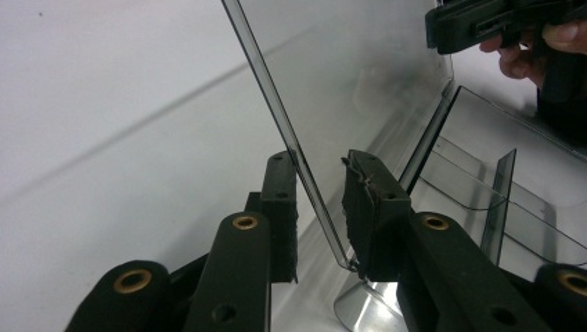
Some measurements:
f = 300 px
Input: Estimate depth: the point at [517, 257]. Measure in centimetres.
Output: 19.3cm.
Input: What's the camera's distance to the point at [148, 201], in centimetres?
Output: 15.5cm.
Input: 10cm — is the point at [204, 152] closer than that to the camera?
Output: No.
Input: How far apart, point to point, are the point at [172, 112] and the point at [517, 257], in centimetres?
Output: 24.3cm.
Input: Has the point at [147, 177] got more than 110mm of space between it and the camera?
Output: Yes.
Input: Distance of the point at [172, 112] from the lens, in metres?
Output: 0.195m.
